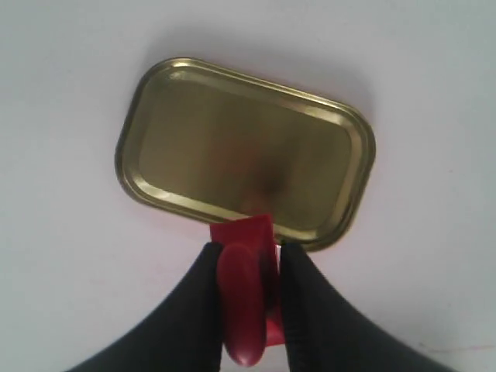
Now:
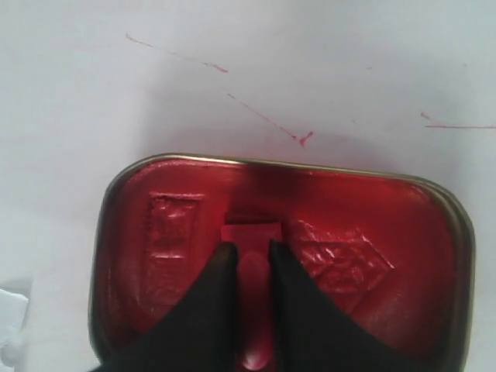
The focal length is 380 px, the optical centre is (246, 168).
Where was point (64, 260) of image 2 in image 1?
out of view
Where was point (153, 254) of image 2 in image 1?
out of view
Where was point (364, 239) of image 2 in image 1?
out of view
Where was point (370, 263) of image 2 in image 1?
out of view
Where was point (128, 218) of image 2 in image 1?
out of view
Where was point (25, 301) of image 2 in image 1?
out of view
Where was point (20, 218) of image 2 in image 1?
out of view
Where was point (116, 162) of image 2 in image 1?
out of view
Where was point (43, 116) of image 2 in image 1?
out of view
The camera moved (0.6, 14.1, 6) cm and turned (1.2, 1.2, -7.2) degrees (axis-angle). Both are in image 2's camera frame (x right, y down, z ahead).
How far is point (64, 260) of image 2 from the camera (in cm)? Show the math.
In image 1: out of view, so can't triangulate
Depth by eye ≈ 15.8 cm
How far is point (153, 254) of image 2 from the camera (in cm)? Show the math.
In image 1: out of view, so can't triangulate
Depth by eye ≈ 14.5 cm
